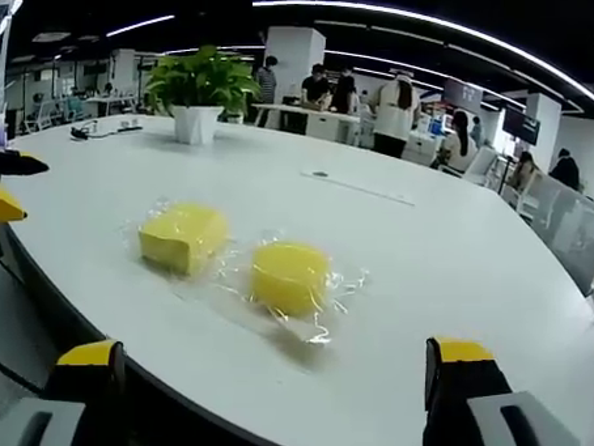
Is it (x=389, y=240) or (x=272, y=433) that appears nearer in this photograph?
(x=272, y=433)

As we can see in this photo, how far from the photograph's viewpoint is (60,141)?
797 millimetres

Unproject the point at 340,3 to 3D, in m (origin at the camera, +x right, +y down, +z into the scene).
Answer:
(0.712, -3.187, 3.043)

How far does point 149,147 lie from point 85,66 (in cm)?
675.2

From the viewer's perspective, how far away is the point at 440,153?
267.5cm

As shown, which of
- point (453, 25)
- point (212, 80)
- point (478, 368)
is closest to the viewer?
point (478, 368)

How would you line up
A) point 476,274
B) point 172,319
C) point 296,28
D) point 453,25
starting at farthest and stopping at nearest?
point 296,28, point 453,25, point 476,274, point 172,319

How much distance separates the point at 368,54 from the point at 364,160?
603.9 cm

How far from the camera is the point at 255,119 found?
3.783 meters

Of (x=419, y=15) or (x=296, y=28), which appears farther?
(x=296, y=28)

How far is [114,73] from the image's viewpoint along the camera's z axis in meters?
4.751

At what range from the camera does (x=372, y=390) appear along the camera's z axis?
7.37 inches

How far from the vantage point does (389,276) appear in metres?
0.336

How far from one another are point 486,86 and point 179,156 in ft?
23.763

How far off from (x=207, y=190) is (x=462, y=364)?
49.7 cm

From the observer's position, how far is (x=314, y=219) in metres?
0.457

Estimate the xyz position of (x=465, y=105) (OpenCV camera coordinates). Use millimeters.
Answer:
(2039, -1391, 2642)

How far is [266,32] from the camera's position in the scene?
504.7 cm

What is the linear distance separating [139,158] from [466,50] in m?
5.652

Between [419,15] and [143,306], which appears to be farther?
[419,15]

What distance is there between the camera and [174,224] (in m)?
0.296

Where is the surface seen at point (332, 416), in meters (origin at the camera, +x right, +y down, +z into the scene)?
(0.029, 0.140, 0.164)

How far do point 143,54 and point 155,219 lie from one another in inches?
278.68
